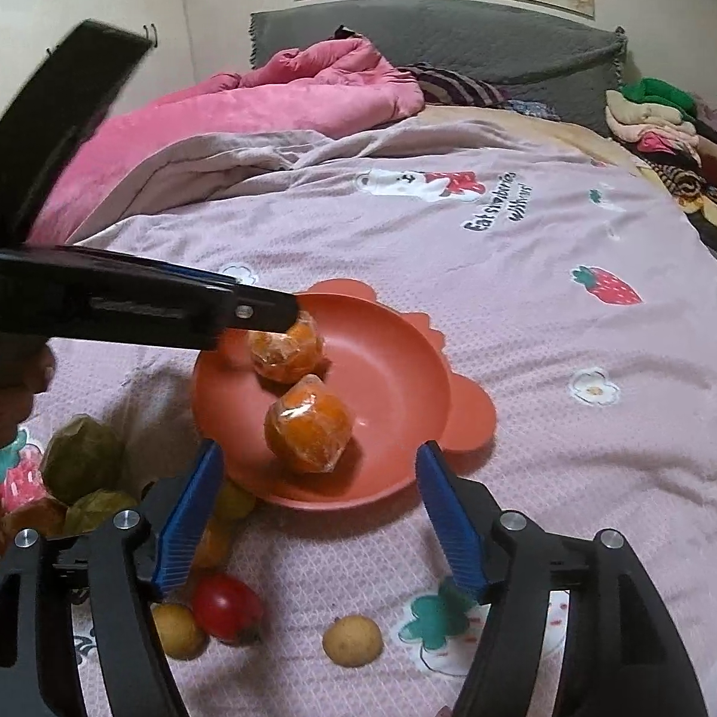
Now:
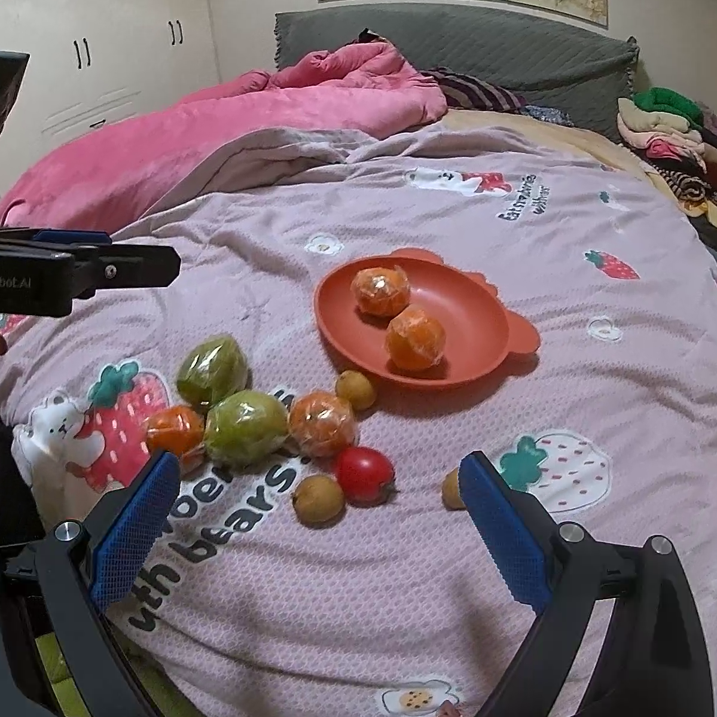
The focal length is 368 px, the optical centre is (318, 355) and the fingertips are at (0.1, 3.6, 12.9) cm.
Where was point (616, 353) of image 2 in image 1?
[608, 427]
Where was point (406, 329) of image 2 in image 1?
[285, 423]
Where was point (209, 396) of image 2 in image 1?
[62, 494]
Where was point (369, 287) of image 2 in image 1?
[261, 348]
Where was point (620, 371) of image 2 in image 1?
[611, 457]
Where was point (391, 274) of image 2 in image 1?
[295, 327]
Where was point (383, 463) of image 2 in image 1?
[247, 601]
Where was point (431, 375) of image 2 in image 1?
[325, 485]
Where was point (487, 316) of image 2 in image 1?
[425, 382]
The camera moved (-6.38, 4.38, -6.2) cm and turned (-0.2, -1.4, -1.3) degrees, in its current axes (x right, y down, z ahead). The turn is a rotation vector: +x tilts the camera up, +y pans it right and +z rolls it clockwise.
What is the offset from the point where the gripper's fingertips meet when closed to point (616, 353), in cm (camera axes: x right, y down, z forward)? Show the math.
Same point in image 1: (608, 427)
Lens distortion: too large to triangulate
Depth ≈ 21.1 cm
Right of the camera ≈ 22.6 cm
Down from the camera ≈ -0.2 cm
From the fingertips = (right, down, depth) − fingertips = (22.6, -0.2, 21.1) − (0.1, 3.6, 12.9) = (22.5, -3.8, 8.2) cm
Between the fingers? no
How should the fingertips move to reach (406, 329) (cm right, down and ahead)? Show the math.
Same point in image 1: (285, 423)
Lens distortion: small
With the camera's turn undone = (285, 423) rotated by (0.2, 1.4, 1.3) degrees = (293, 421)
Parallax in x = 293 − 406 = -113 px
Pixels from centre = 293 − 318 = -25 px
Depth = (focal length × move right − pixels from centre × move ahead) / parallax = (368 × (-6.38) − (-25) × (-6.2)) / (-113) = (-2347.84 − 155) / (-113) = -2502.84 / (-113) = 22.1 cm
Right of the camera = (x − centre x) × depth / focal length = (406 − 318) × 22.1 / 368 = 5.3 cm
Down from the camera = (y − centre y) × depth / focal length = (329 − 355) × 22.1 / 368 = -1.6 cm
From the fingertips = (right, down, depth) − fingertips = (5.3, -1.6, 22.1) − (0.1, 3.6, 12.9) = (5.2, -5.2, 9.2) cm
Between the fingers? no
